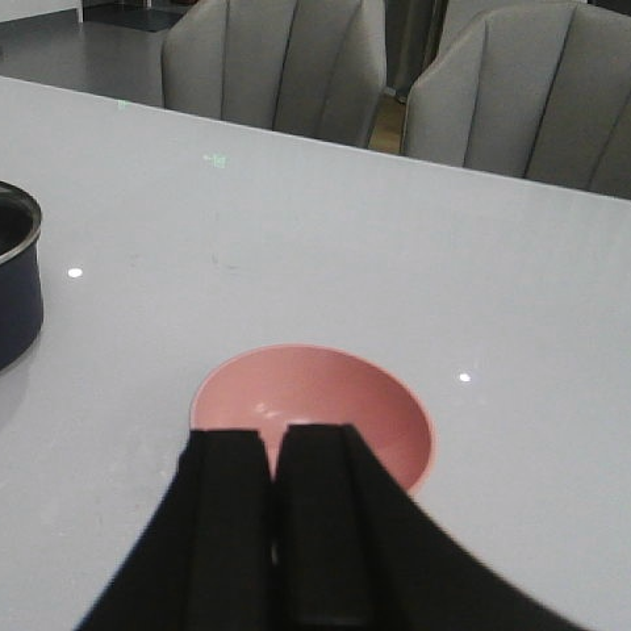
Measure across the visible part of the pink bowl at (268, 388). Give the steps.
Actual size ≈ 13.2 cm
Opposite edges: (196, 394), (431, 428)
Size in pixels = √((431 − 196)² + (428 − 394)²) = 237 px
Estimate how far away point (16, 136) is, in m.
0.843
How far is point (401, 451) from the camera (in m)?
0.368
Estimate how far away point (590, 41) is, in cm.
115.4
